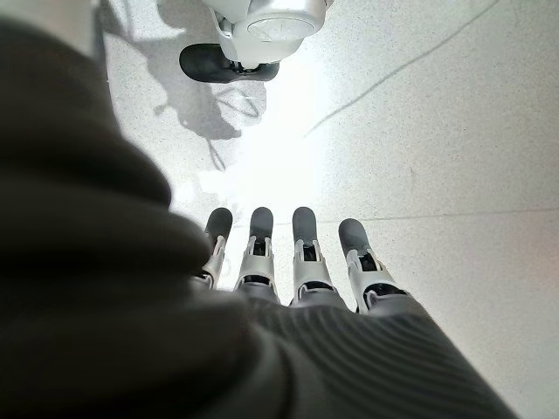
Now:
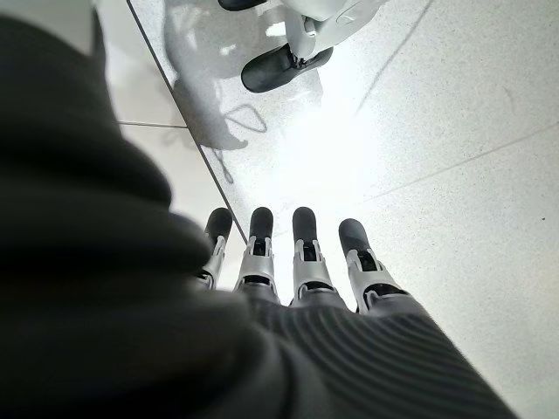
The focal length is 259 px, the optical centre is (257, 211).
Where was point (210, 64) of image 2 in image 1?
[153, 29]
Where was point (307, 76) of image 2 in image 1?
[247, 85]
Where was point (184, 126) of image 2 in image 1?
hidden
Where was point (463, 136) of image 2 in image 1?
[364, 197]
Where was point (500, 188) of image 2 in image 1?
[381, 254]
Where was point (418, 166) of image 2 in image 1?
[320, 210]
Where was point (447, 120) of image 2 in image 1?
[356, 178]
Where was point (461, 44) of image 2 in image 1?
[387, 116]
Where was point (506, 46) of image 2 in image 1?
[423, 133]
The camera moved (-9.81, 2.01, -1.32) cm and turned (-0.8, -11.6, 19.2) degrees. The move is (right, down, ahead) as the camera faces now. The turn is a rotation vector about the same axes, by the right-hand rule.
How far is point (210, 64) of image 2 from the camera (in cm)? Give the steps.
In image 1: (153, 29)
Lens distortion: small
With the camera's turn undone = (153, 29) rotated by (0.8, 11.6, -19.2) degrees = (159, 71)
Shift in x = 159 - 210 = -51 px
Pixels from centre = 159 - 257 = -98 px
Depth = (focal length · move right - pixels from centre · move ahead) / shift = (259 · (-9.81) - (-98) · (-1.32)) / (-51) = (-2540.79 - 129.36) / (-51) = -2670.15 / (-51) = 52.4 cm
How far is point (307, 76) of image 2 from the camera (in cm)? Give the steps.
In image 1: (247, 85)
Lens distortion: small
With the camera's turn undone = (247, 85) rotated by (0.8, 11.6, -19.2) degrees = (257, 83)
Shift in x = 257 - 307 = -50 px
Pixels from centre = 257 - 257 = 0 px
Depth = (focal length · move right - pixels from centre · move ahead) / shift = (259 · (-9.81) - 0 · (-1.32)) / (-50) = (-2540.79 - 0) / (-50) = -2540.79 / (-50) = 50.8 cm
